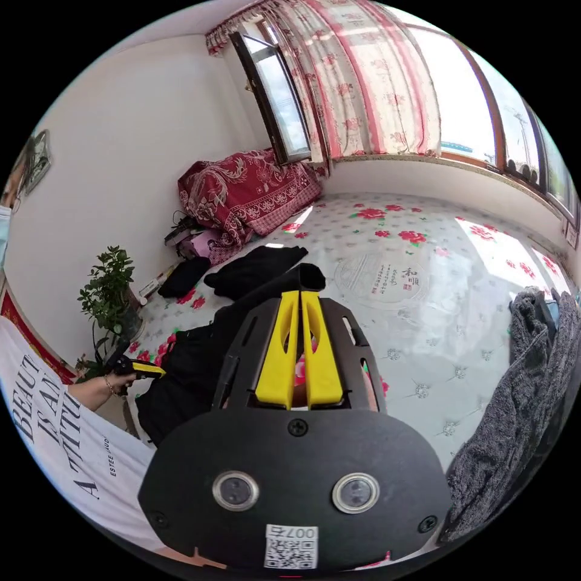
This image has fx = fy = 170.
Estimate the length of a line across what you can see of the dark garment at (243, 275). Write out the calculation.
True span: about 41.7 cm
Endpoints: (214, 292), (293, 247)
Apparent span = sqrt((293 - 214)^2 + (292 - 247)^2) = 91 px
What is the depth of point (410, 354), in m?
0.341
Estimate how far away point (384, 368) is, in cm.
33.9
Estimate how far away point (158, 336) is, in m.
0.630
